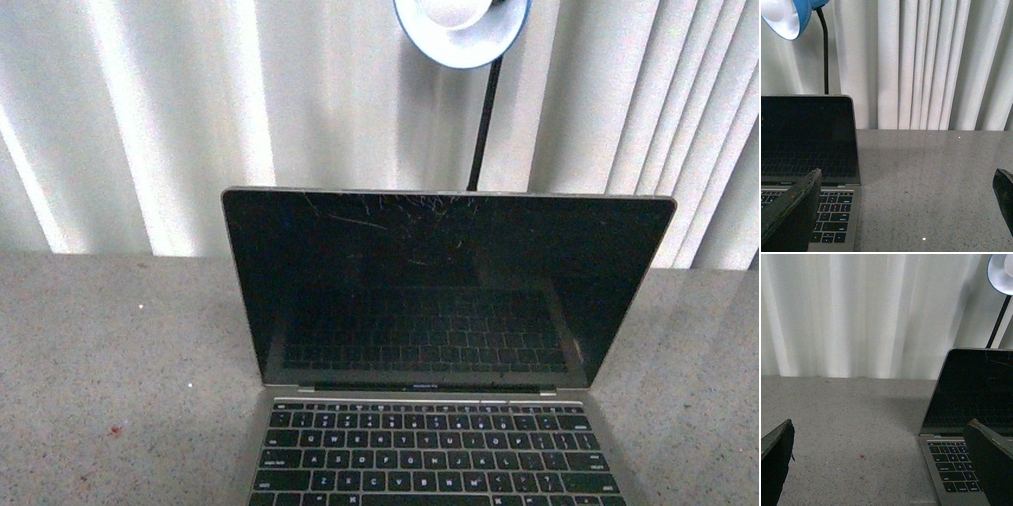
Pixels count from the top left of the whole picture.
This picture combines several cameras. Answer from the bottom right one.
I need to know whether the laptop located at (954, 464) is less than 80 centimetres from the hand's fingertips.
Yes

